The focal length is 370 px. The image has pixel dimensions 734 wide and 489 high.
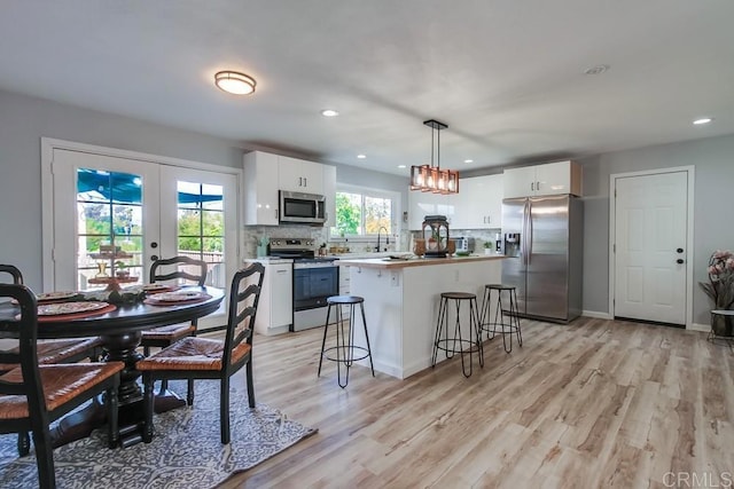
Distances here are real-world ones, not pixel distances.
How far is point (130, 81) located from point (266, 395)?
8.64 ft

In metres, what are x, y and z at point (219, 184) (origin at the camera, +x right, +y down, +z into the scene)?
(-1.81, -0.73, 4.50)

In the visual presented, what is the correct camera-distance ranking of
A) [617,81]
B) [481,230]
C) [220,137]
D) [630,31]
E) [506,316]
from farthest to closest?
[481,230] → [506,316] → [220,137] → [617,81] → [630,31]

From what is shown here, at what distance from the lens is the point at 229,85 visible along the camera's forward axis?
9.06 feet

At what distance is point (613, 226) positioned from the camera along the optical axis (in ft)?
17.1

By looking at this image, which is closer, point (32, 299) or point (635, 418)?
point (32, 299)

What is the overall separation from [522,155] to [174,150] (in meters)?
4.59

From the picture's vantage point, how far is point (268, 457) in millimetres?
1939

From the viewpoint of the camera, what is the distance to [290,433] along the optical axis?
7.11 ft

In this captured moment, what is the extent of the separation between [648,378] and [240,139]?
15.9 ft

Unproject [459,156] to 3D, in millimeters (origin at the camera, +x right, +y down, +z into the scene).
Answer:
(1354, -1295, 5375)

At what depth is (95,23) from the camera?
2.09 meters

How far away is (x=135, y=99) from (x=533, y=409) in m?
4.05

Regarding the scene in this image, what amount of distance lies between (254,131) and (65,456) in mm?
3320

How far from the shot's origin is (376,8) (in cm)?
194

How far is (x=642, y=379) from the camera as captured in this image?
3.05m

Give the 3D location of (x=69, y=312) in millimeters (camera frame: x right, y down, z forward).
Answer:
(-1455, 331, 1792)

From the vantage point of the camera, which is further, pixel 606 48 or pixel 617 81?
pixel 617 81

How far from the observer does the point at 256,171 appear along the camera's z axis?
454 cm

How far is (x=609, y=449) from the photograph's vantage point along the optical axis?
2.04 metres

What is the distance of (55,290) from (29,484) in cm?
219

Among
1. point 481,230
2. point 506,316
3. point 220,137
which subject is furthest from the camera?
point 481,230

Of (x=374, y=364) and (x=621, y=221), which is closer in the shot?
(x=374, y=364)
